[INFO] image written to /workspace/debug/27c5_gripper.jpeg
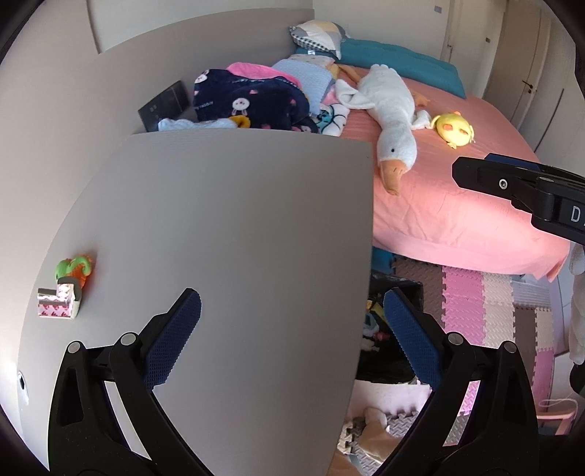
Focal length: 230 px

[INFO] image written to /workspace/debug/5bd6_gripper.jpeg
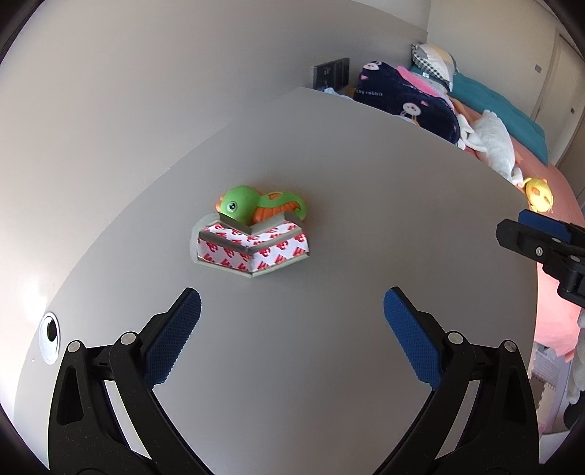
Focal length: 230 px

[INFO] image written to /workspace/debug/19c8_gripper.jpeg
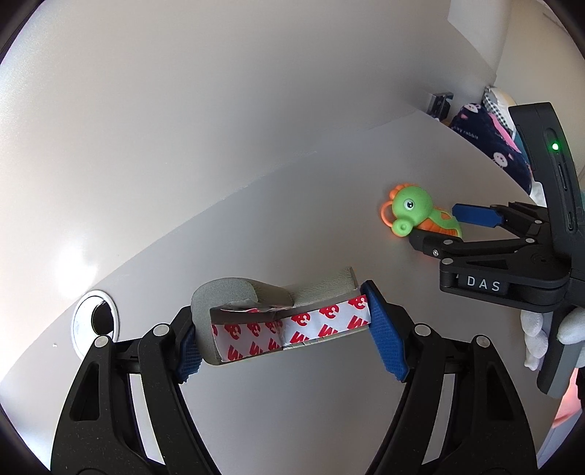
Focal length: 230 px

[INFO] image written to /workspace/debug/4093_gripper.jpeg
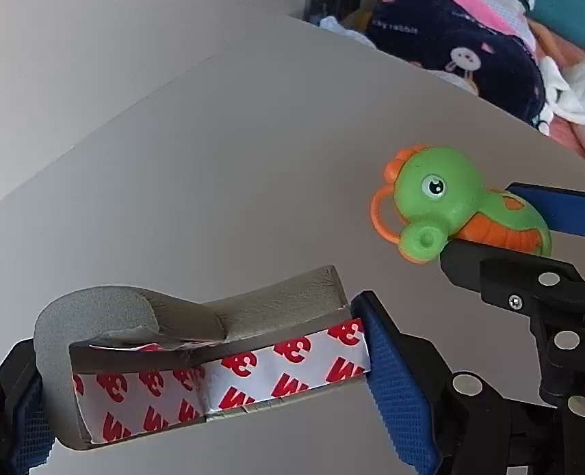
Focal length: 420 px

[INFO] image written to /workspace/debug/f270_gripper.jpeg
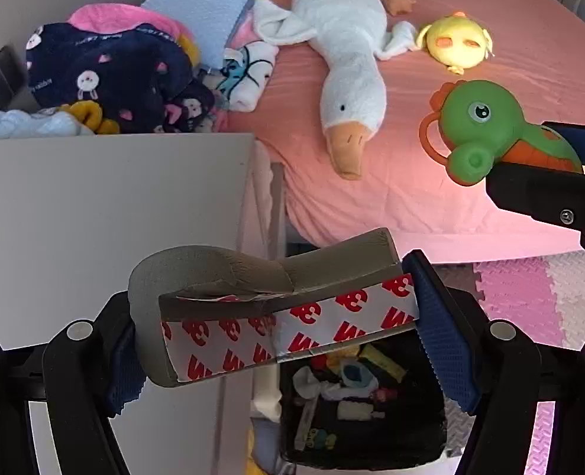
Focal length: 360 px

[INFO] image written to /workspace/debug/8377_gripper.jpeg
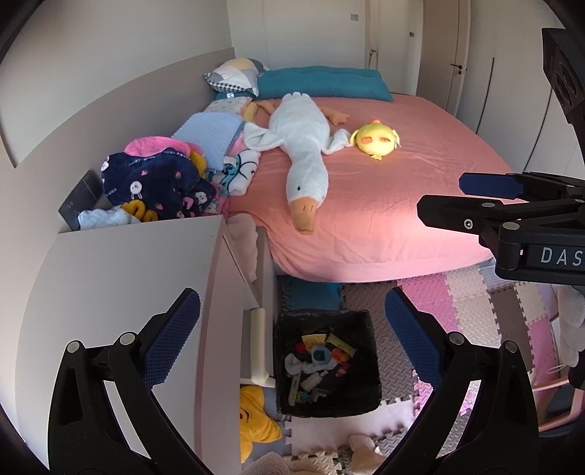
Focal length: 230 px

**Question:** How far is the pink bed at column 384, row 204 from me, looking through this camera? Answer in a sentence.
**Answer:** Along the camera's viewing axis, the pink bed at column 384, row 204 is 734 millimeters out.

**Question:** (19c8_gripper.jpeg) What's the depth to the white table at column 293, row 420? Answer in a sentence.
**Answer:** The z-distance from the camera to the white table at column 293, row 420 is 101 millimeters.

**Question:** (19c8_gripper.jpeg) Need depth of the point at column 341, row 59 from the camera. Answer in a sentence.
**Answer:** The estimated depth of the point at column 341, row 59 from the camera is 163 millimeters.

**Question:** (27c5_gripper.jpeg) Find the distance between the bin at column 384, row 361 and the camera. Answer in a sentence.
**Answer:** From the look of it, the bin at column 384, row 361 is 690 millimeters from the camera.

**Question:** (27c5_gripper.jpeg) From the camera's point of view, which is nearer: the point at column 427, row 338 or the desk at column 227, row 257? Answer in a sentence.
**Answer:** Comparing the point at column 427, row 338 and the desk at column 227, row 257, the smaller distance from the camera belongs to the point at column 427, row 338.

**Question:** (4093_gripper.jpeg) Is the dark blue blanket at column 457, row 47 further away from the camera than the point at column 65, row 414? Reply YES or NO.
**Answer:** YES.

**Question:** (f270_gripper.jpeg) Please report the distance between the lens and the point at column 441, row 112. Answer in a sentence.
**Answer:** The point at column 441, row 112 lies at roughly 126 millimeters from the camera.

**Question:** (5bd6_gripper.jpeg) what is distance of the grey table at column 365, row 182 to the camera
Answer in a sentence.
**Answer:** The depth of the grey table at column 365, row 182 is 234 millimeters.

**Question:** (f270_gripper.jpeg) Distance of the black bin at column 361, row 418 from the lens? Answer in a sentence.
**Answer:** From where the picture was taken, the black bin at column 361, row 418 is about 818 millimeters away.

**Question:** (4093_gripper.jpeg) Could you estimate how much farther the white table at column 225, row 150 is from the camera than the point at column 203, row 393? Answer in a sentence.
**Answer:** The depth offset of the white table at column 225, row 150 relative to the point at column 203, row 393 is 196 millimeters.

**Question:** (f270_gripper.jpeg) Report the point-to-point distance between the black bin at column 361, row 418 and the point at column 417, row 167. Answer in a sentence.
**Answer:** Measured point to point, the black bin at column 361, row 418 and the point at column 417, row 167 are 613 millimeters apart.

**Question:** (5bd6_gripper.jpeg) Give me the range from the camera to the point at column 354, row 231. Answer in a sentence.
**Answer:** From the lens, the point at column 354, row 231 is about 200 millimeters away.

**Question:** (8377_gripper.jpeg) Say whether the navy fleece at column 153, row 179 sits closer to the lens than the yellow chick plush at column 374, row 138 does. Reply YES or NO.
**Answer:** YES.

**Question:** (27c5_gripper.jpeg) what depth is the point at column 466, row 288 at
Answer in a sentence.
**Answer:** The camera is separated from the point at column 466, row 288 by 889 millimeters.

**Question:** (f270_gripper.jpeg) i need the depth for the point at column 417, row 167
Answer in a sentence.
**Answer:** The point at column 417, row 167 appears at a camera distance of 742 millimeters.

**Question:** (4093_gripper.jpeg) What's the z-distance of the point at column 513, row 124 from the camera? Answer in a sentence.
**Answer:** Seen from the camera, the point at column 513, row 124 lies at a depth of 389 millimeters.

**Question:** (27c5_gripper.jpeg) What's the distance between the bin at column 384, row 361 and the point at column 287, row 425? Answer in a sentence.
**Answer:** The point at column 287, row 425 lies at a distance from the bin at column 384, row 361 of about 732 millimeters.

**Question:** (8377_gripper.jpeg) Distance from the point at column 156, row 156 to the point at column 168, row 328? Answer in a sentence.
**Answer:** Measured point to point, the point at column 168, row 328 and the point at column 156, row 156 are 564 millimeters apart.

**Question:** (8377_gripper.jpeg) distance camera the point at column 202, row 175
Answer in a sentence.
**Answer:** The distance between the camera and the point at column 202, row 175 comes out to 658 millimeters.

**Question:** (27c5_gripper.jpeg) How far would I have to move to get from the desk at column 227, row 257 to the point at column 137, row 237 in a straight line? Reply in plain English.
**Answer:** Straight-line distance, the desk at column 227, row 257 to the point at column 137, row 237: 126 millimeters.

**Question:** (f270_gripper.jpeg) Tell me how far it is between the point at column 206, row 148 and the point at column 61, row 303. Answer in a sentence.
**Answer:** The real-world distance between the point at column 206, row 148 and the point at column 61, row 303 is approximately 188 millimeters.

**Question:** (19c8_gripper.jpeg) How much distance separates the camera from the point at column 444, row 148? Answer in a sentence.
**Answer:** Along the camera's viewing axis, the point at column 444, row 148 is 278 millimeters out.

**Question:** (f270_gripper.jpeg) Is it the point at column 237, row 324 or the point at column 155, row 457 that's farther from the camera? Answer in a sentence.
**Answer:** Measured from the camera, the farther of the point at column 237, row 324 and the point at column 155, row 457 is the point at column 155, row 457.

